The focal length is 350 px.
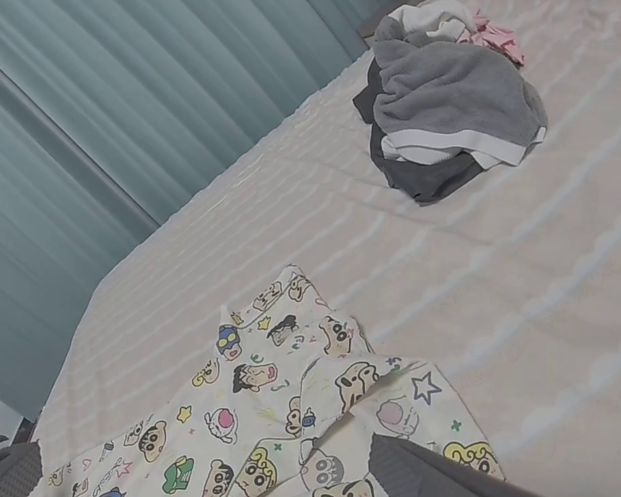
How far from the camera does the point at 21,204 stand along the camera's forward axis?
4.184ft

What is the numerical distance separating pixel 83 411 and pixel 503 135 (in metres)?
0.833

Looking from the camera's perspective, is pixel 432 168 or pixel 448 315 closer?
pixel 448 315

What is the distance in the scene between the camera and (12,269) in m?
1.361

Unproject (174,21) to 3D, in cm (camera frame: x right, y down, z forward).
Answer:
(-49.8, -95.2, 124.9)

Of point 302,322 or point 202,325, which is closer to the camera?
point 302,322

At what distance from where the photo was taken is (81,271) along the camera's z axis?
4.918ft

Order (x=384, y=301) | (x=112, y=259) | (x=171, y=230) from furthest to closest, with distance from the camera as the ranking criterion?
(x=112, y=259) → (x=171, y=230) → (x=384, y=301)

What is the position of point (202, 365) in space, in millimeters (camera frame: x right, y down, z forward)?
(-150, 170, 479)

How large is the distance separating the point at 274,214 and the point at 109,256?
3.928 ft

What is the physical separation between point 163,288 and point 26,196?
1.103 m

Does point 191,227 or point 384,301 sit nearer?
point 384,301

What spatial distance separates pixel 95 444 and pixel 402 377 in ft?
1.650

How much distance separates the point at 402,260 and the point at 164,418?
357mm

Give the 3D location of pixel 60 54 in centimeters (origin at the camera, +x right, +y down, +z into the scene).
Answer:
(-97.5, -84.9, 112.0)

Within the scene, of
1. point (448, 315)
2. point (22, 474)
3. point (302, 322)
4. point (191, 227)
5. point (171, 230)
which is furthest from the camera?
point (171, 230)

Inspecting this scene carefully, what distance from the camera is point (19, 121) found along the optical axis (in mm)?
1145

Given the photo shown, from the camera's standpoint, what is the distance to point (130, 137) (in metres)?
1.361

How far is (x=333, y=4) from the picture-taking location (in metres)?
1.479

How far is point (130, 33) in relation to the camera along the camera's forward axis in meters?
1.201

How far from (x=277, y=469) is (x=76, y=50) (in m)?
1.620

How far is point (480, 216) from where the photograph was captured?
38.7 centimetres

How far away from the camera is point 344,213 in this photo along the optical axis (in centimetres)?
56.2
